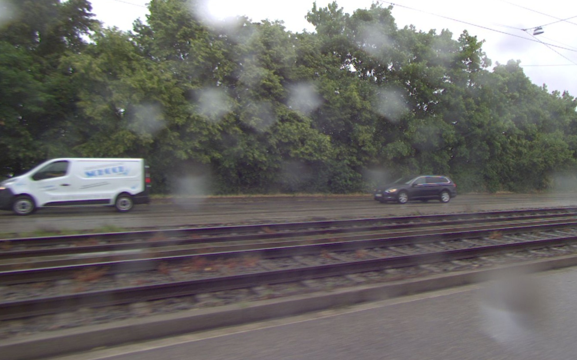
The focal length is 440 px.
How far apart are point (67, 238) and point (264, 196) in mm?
14403

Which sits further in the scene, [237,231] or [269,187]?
[269,187]

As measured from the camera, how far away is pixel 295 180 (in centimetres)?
2729

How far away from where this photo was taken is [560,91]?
152 feet

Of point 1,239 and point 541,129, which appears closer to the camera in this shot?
point 1,239

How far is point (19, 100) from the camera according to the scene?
21287 mm

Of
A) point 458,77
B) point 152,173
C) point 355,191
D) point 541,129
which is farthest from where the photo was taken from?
point 541,129

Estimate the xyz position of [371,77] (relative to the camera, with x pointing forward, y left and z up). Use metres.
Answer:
(30.88, -5.98, 7.11)

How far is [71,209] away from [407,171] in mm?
21144

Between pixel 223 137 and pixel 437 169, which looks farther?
pixel 437 169

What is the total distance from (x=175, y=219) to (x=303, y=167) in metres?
17.4

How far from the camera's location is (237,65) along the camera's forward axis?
26.5m

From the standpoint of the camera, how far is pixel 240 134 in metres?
25.0

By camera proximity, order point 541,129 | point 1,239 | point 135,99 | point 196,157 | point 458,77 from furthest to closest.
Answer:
point 541,129 → point 458,77 → point 196,157 → point 135,99 → point 1,239

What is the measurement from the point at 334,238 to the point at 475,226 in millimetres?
3716

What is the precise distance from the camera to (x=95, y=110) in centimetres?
2123

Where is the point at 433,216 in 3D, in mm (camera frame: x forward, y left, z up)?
(11059, -3737, -907)

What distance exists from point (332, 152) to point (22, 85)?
1705 centimetres

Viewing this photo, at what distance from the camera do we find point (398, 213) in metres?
12.4

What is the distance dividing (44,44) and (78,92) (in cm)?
606

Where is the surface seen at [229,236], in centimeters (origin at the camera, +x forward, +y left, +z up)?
(746, 98, -92)

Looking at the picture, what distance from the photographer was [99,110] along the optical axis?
2137 centimetres

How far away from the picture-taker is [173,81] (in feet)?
74.5
